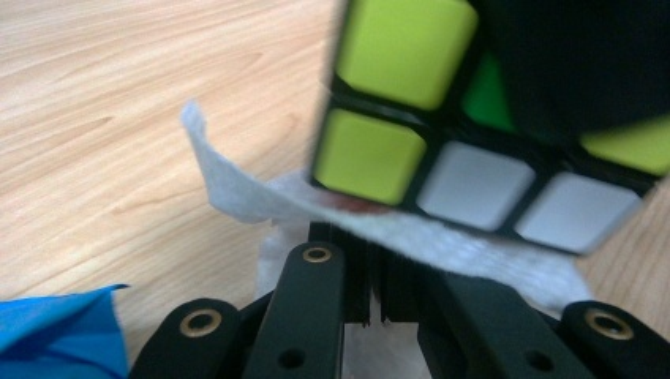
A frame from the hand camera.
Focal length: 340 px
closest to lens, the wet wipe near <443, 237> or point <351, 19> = Point <351, 19>
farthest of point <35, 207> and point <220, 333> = Point <35, 207>
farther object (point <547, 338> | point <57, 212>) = Point <57, 212>
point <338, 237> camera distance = 10 cm
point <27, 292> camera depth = 12 cm
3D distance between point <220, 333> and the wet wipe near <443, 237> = 5 cm
